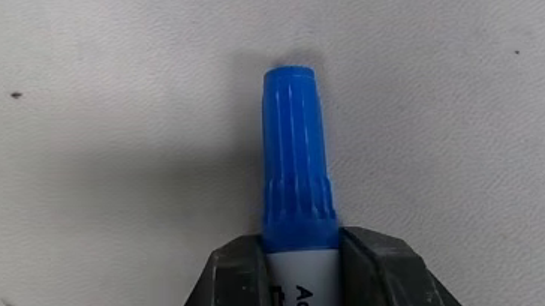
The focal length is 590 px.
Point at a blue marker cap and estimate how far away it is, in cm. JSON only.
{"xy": [300, 221], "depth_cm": 9.6}
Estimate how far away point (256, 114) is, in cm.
11.1
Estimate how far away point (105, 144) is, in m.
0.11
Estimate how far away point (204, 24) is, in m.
0.12
